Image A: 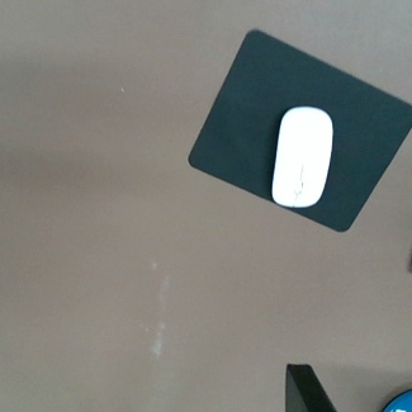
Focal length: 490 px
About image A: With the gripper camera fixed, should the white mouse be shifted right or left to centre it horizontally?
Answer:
Left.
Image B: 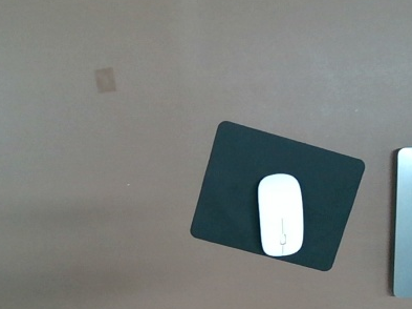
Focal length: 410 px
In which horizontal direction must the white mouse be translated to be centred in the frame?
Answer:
Left.
